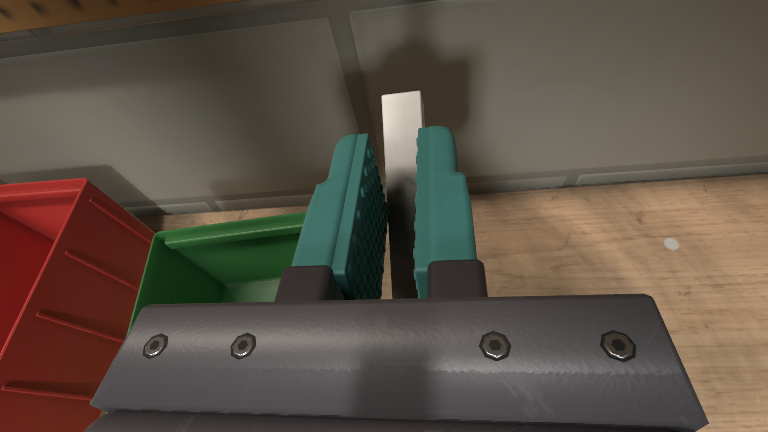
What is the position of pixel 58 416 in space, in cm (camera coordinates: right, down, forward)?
(-29.3, 18.1, 34.4)

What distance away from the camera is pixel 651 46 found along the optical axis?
0.29 metres

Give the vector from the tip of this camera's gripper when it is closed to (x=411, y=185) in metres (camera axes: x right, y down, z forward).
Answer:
(0.004, 0.003, 0.011)

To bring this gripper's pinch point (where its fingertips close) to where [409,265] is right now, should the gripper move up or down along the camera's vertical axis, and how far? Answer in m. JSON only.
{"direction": "down", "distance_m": 0.032}

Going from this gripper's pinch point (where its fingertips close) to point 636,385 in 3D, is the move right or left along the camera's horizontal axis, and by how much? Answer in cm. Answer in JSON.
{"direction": "right", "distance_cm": 2.9}

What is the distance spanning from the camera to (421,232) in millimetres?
87

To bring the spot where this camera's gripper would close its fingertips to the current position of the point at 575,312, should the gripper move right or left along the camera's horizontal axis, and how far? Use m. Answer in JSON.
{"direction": "right", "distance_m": 0.025}

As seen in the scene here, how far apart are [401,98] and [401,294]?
0.07 meters

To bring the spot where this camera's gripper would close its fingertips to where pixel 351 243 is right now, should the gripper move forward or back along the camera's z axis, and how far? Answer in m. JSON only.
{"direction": "back", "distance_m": 0.040}

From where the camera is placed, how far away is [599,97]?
1.112ft

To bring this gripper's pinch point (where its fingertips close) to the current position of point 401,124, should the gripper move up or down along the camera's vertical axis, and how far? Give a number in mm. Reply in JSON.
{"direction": "up", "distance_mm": 20}

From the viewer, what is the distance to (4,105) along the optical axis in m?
0.35

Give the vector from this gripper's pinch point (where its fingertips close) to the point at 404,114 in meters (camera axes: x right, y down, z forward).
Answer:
(0.002, -0.024, 0.012)

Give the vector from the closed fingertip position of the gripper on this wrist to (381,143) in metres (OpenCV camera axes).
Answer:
(-0.009, -0.061, 0.262)

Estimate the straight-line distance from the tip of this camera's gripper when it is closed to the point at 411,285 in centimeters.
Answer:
4.1

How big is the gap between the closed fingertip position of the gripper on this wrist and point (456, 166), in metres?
0.03

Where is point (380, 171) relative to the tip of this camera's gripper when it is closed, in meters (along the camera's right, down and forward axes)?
(-0.010, -0.037, 0.306)

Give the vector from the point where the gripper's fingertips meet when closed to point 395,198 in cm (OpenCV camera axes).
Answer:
(-0.2, 0.7, 1.2)
